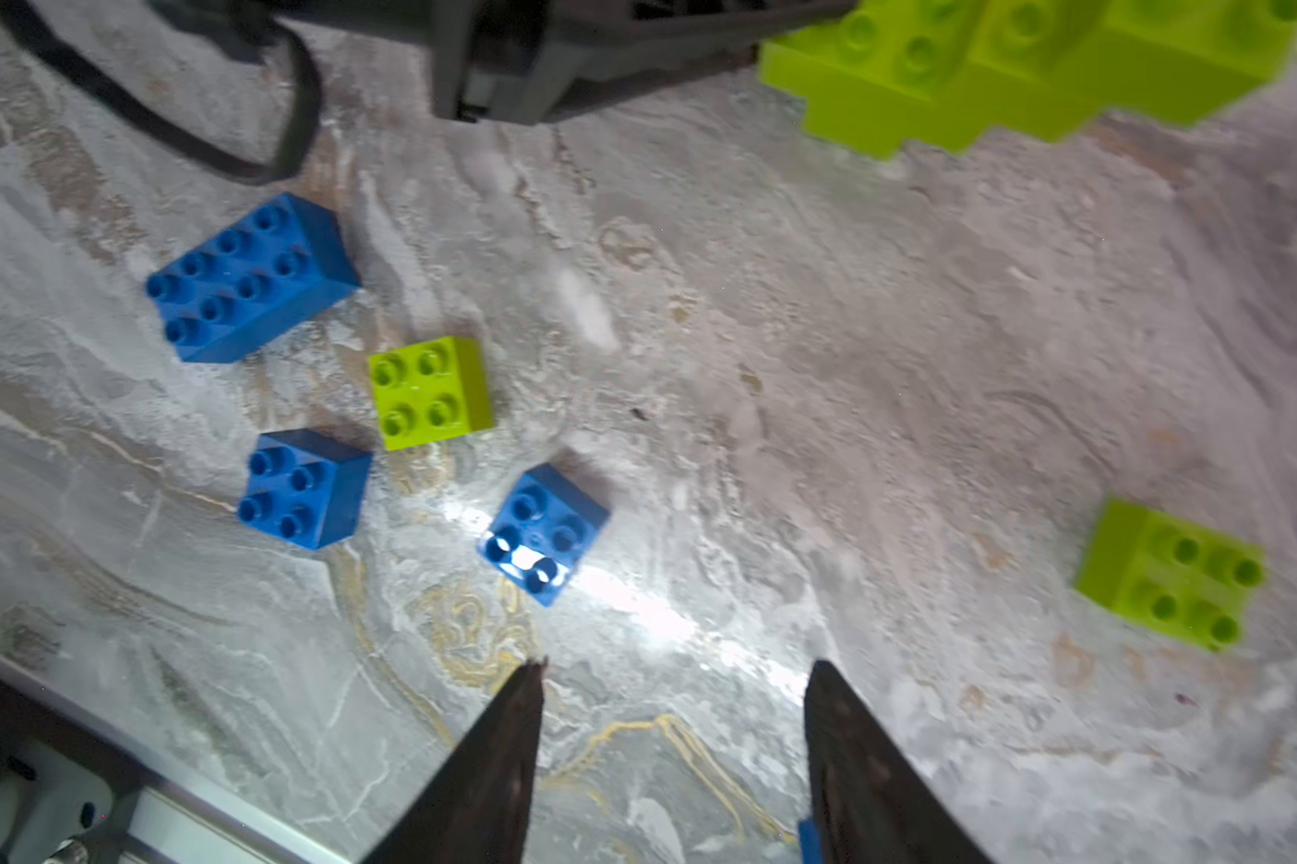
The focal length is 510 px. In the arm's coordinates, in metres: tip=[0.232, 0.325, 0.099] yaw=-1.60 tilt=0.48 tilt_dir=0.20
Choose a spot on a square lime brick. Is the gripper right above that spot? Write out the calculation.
Square lime brick: at (1169, 574)
Going straight down, the gripper lands at: (697, 554)
Error right in the picture: about 0.138 m
Error up in the picture: about 0.006 m, after correcting for the viewing angle (in raw pixels, the point is below the landing spot)
Picture right, in the arm's axes = (cos(yaw), sin(yaw)) = (cos(-1.60), sin(-1.60)) = (-0.029, -1.000)
Picture up, in the arm's axes = (-sin(yaw), cos(yaw)) = (1.000, -0.029)
Move = error right * picture right + error up * picture up = 0.138 * (-0.029, -1.000) + 0.006 * (1.000, -0.029) = (0.002, -0.138) m
Goal = tip + move = (0.232, 0.325) + (0.002, -0.138) = (0.234, 0.187) m
Length of the move = sqrt(0.002^2 + (-0.138)^2) = 0.138 m
Lined up (within 0.02 m)? 0.138 >= 0.02, so no
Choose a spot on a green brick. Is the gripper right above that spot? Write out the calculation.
Green brick: at (1189, 39)
Going straight down, the gripper lands at: (697, 554)
Error right in the picture: about 0.092 m
Error up in the picture: about 0.113 m
Picture right, in the arm's axes = (cos(yaw), sin(yaw)) = (cos(-1.60), sin(-1.60)) = (-0.029, -1.000)
Picture up, in the arm's axes = (-sin(yaw), cos(yaw)) = (1.000, -0.029)
Move = error right * picture right + error up * picture up = 0.092 * (-0.029, -1.000) + 0.113 * (1.000, -0.029) = (0.110, -0.095) m
Goal = tip + move = (0.232, 0.325) + (0.110, -0.095) = (0.342, 0.230) m
Length of the move = sqrt(0.110^2 + (-0.095)^2) = 0.145 m
Lined up (within 0.02 m)? 0.145 >= 0.02, so no
